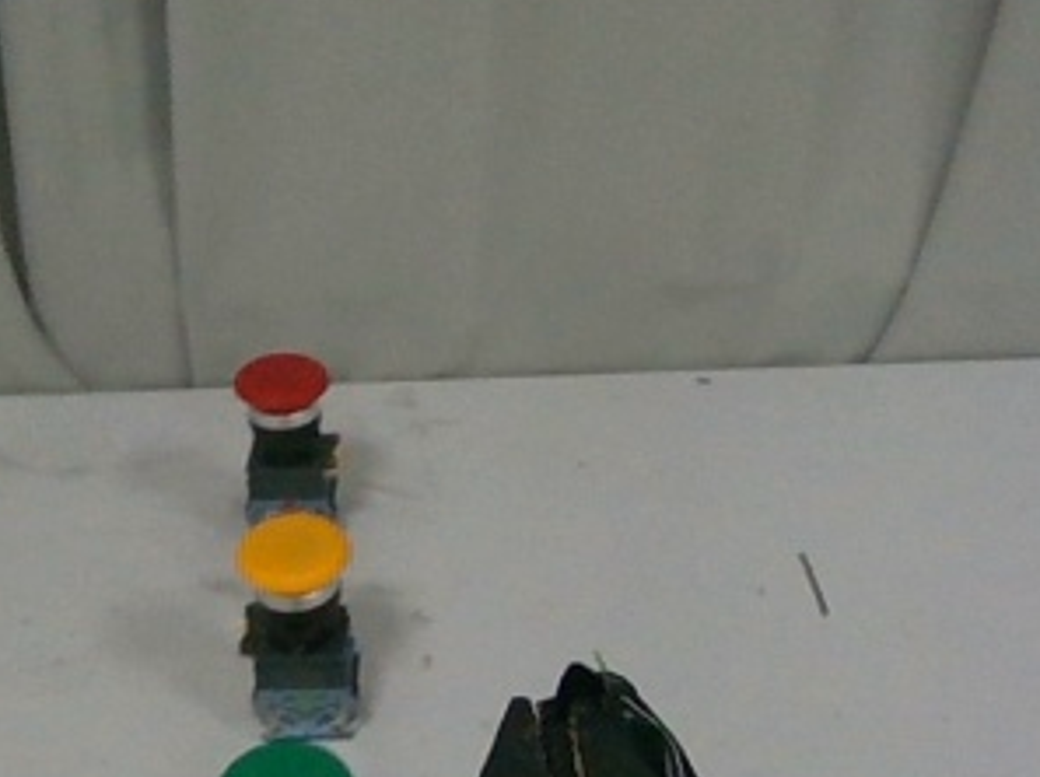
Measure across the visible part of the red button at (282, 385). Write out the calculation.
True span ≈ 3.6 cm
Opposite edges: (236, 385), (327, 385)
Span in pixels = 327 - 236 = 91 px
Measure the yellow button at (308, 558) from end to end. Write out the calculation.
True span ≈ 3.6 cm
Opposite edges: (239, 558), (348, 558)
Span in pixels = 348 - 239 = 109 px
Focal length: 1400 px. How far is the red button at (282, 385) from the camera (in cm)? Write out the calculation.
Distance from the camera = focal length · true span / span in pixels = 1400 · 3.6 / 91 = 55.4 cm
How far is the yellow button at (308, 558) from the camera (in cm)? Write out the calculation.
Distance from the camera = focal length · true span / span in pixels = 1400 · 3.6 / 109 = 46.2 cm
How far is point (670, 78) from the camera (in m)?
0.578
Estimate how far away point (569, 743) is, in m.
0.091
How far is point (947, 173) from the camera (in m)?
0.611
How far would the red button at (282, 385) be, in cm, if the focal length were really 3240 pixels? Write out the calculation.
Distance from the camera = focal length · true span / span in pixels = 3240 · 3.6 / 91 = 128.2 cm
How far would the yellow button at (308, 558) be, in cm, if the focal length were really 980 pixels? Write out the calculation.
Distance from the camera = focal length · true span / span in pixels = 980 · 3.6 / 109 = 32.4 cm
